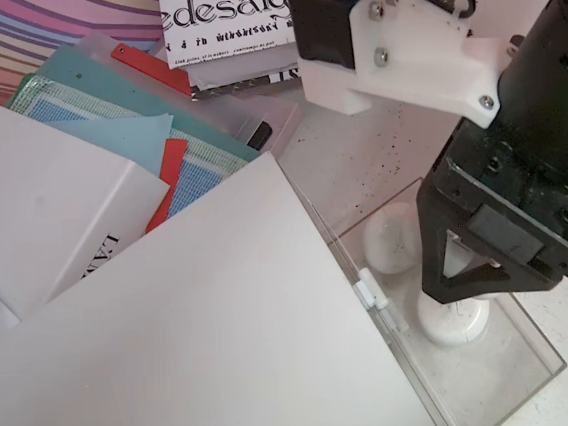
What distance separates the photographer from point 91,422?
22.3 cm

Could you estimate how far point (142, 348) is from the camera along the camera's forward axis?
22.7cm

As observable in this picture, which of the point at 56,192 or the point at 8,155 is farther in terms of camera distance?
the point at 8,155

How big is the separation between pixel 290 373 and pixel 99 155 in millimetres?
246

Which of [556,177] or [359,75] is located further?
[359,75]

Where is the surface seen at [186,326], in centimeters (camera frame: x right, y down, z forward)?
(-3.7, 4.5, 22.3)

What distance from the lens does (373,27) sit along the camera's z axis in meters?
0.183

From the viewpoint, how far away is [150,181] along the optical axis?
39.1cm

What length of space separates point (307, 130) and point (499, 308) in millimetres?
222

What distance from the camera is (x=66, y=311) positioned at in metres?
0.251

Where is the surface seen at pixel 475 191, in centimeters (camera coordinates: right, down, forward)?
(7.0, -0.7, 16.3)

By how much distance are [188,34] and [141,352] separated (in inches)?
10.25

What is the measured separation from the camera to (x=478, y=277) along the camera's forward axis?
21.1 centimetres

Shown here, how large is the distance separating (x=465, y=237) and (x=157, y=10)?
48.9cm

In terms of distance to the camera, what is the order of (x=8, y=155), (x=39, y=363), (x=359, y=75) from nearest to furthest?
(x=359, y=75) → (x=39, y=363) → (x=8, y=155)

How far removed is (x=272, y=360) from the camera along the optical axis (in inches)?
7.90

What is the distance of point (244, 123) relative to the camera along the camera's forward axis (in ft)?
1.368

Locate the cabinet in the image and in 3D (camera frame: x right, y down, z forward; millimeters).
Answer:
(202, 338), at (-30, 49, 217)
